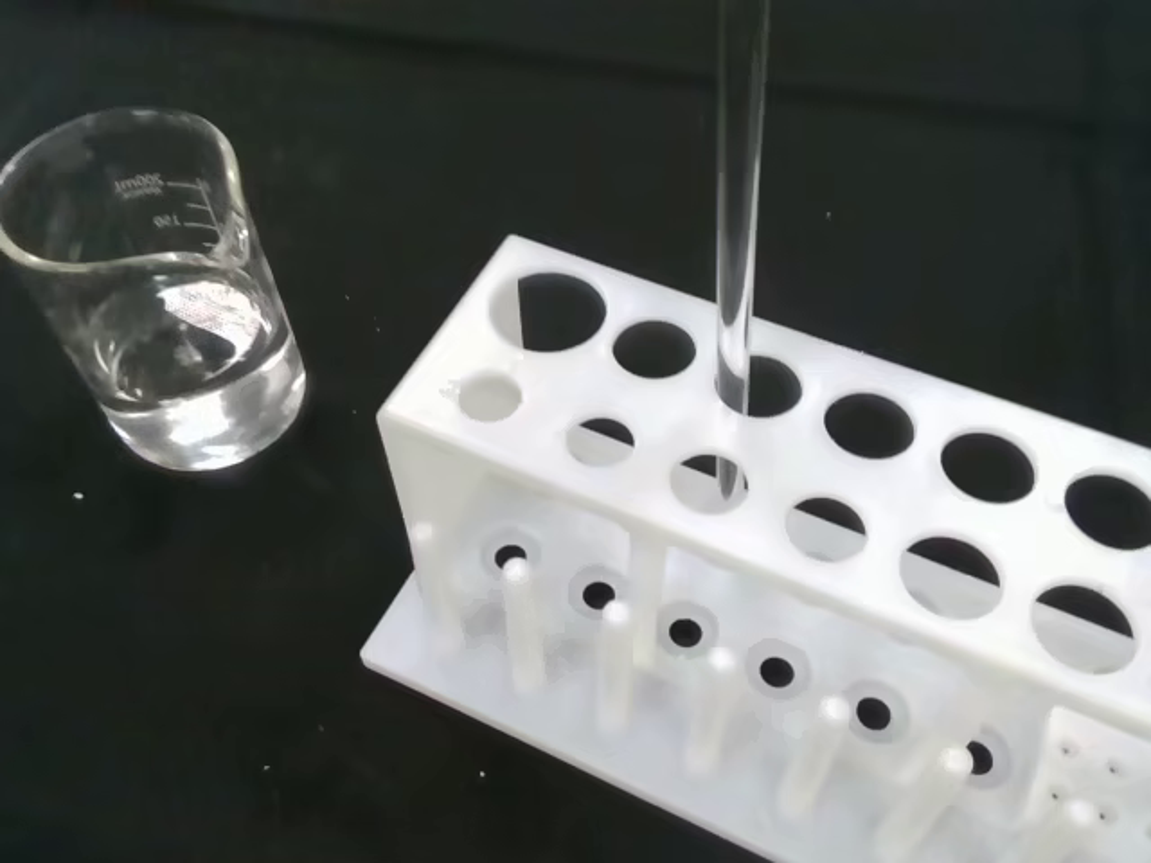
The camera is 30 cm above the work surface.
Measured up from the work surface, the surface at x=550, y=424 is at 9 cm.
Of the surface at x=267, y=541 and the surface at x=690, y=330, the surface at x=267, y=541 is lower.
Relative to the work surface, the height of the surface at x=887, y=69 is 0 cm.
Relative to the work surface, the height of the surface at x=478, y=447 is 9 cm.
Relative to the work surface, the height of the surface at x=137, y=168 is 8 cm.
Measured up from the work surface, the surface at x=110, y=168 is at 8 cm.
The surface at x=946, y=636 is 9 cm above the work surface.
